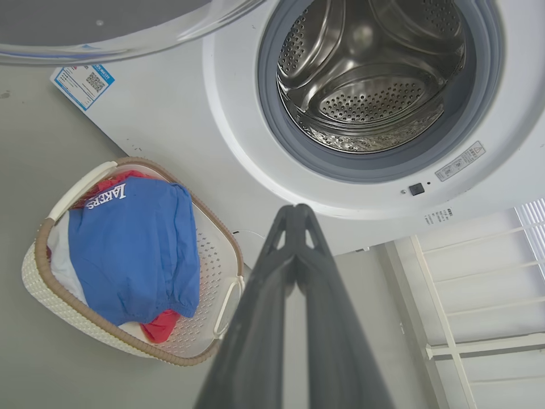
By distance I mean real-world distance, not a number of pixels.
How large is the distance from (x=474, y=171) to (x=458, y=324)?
5.566 ft

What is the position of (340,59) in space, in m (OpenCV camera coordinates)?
(0.182, -0.391, 0.727)

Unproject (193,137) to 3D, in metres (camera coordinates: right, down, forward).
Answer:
(-0.141, -0.120, 0.513)

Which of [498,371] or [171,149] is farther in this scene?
[498,371]

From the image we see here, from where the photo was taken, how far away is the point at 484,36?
0.314 meters

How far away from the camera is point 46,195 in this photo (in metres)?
0.477

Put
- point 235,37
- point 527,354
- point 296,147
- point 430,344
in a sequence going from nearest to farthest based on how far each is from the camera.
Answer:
point 235,37
point 296,147
point 527,354
point 430,344

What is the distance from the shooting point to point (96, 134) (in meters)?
0.579

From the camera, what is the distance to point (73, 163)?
527mm

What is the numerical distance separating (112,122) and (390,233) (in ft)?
1.897

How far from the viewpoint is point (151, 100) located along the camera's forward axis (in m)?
0.485

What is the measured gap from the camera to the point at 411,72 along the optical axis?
27.83 inches

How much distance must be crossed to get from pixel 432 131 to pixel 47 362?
680 mm

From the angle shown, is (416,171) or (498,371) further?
(498,371)

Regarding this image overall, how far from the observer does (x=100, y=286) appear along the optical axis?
41.7cm

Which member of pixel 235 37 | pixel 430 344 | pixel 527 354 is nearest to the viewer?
pixel 235 37

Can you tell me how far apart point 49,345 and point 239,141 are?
16.67 inches

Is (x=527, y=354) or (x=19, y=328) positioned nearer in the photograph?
(x=19, y=328)

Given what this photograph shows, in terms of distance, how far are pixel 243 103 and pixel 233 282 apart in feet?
1.071

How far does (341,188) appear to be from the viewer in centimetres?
52.9

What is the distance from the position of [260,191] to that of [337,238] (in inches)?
7.71

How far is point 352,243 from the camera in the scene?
0.596 metres

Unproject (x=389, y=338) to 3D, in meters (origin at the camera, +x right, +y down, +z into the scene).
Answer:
(0.608, 0.702, 1.407)
